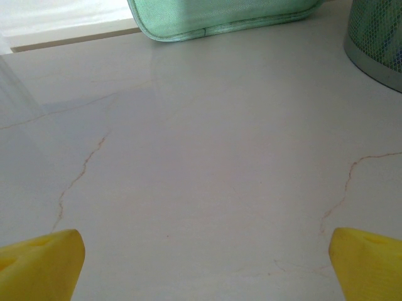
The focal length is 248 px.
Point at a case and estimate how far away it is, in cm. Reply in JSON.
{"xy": [219, 15], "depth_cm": 31.5}
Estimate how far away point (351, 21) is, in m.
0.27
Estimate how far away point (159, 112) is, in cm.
24.3
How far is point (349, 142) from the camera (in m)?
0.19
